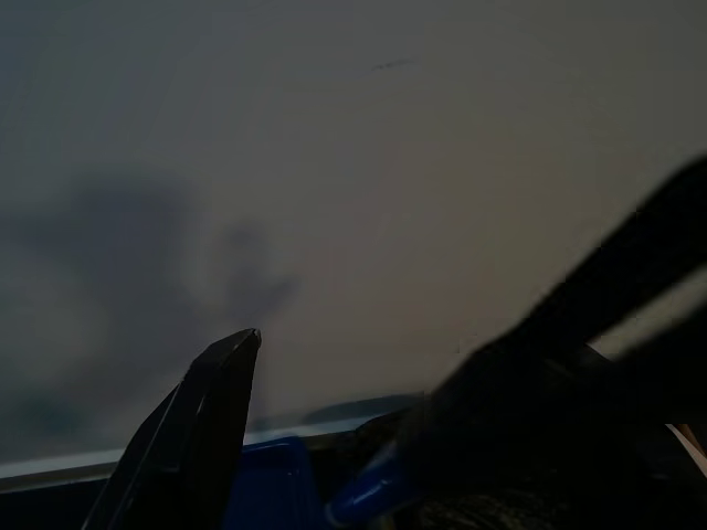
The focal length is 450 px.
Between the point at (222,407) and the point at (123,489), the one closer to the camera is the point at (123,489).
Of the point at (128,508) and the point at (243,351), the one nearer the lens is the point at (128,508).
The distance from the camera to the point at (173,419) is 3 in.
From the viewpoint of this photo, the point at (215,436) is 3 in away.
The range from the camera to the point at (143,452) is 3 in.
